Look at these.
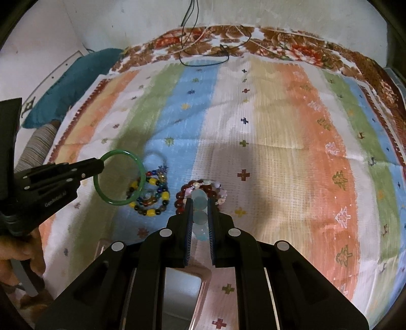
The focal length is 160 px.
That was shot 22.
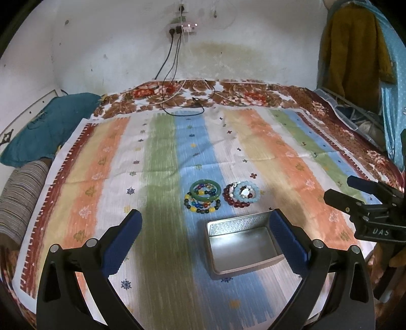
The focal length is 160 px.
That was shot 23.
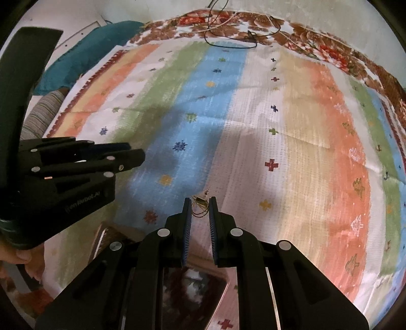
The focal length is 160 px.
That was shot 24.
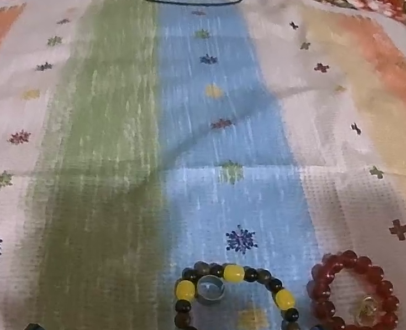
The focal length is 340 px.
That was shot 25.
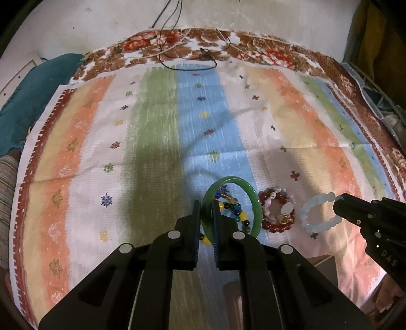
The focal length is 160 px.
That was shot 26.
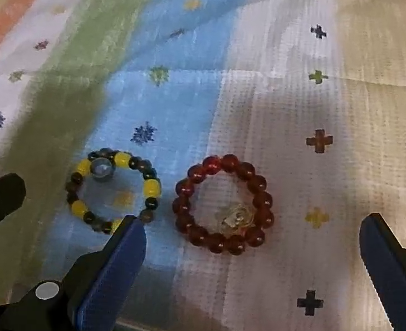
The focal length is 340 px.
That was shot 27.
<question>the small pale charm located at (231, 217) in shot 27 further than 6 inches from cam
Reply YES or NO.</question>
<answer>YES.</answer>
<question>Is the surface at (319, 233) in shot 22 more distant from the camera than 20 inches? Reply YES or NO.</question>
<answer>NO.</answer>
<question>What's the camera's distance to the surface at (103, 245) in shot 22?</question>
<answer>6.1 inches.</answer>
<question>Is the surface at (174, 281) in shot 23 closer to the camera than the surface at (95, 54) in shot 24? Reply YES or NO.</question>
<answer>YES.</answer>
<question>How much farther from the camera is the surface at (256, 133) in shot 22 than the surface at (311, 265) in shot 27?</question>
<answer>2.7 inches.</answer>
